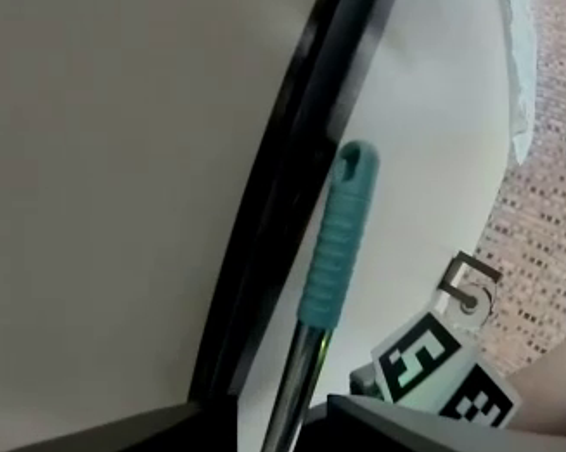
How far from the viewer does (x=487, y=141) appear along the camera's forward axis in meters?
0.392

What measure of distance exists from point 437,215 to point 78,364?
0.372 m

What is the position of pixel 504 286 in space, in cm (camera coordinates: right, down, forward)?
(188.3, 45.2, 177.2)

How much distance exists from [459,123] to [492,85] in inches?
6.64

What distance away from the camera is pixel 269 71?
105 millimetres

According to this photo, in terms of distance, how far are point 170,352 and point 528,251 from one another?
2.633 metres

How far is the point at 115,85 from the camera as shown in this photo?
71 millimetres

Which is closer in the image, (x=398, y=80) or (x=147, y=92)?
(x=147, y=92)

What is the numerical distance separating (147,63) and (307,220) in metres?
0.102

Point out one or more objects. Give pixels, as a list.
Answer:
- pole [286,407]
- teal grip [341,232]

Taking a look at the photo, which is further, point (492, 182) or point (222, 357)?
point (492, 182)

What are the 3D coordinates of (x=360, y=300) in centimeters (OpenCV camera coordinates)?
(7.6, 7.1, 24.0)

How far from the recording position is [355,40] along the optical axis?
0.407 ft

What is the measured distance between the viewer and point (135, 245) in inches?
3.60

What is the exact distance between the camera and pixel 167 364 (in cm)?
11.7

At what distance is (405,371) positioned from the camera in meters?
0.132

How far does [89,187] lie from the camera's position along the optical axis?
0.075 m

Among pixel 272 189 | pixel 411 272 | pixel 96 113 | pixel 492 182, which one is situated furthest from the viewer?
pixel 492 182
